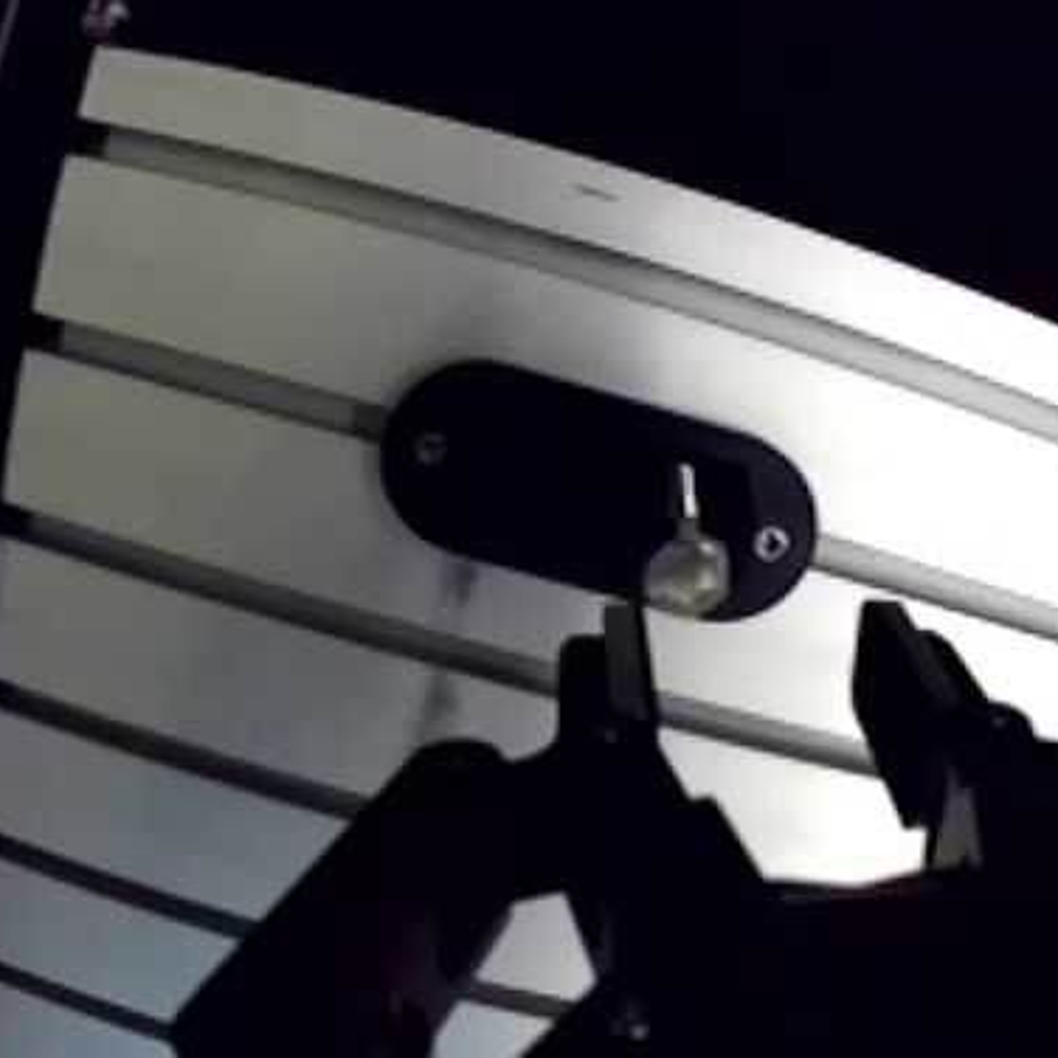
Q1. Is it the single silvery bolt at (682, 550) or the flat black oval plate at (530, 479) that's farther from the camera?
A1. The flat black oval plate.

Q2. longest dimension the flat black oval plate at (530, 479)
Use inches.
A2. 4.1 inches.

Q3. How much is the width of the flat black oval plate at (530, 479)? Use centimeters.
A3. 4.6 centimeters.

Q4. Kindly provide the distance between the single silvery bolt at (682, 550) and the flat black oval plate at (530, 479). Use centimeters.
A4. 5.1 centimeters.

